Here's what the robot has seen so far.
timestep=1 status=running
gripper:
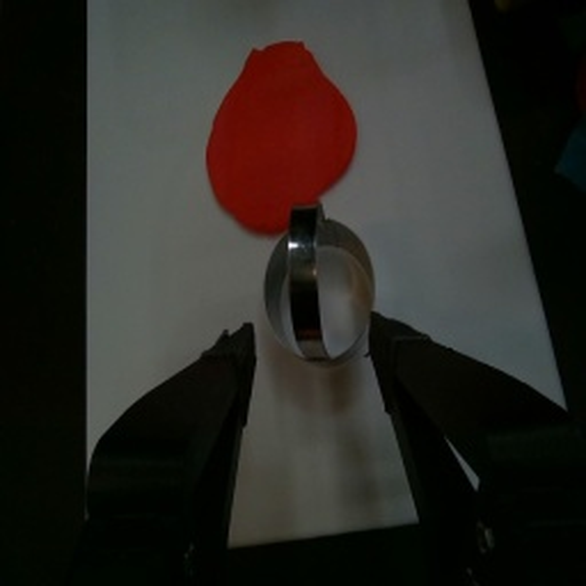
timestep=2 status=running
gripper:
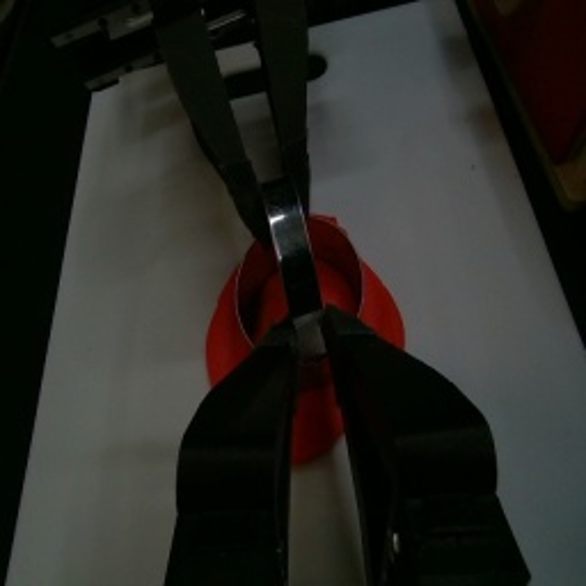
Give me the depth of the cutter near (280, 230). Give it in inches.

5.3 inches

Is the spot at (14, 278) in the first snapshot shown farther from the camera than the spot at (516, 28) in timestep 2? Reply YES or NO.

YES

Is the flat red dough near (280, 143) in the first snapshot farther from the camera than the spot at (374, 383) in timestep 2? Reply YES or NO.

YES

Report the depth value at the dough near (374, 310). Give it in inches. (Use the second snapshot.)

7.0 inches

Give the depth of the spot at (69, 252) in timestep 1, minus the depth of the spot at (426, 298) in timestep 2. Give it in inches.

3.1 inches

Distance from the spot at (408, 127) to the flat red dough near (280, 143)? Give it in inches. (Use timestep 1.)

3.2 inches

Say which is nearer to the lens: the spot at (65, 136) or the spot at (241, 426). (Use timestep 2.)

the spot at (241, 426)

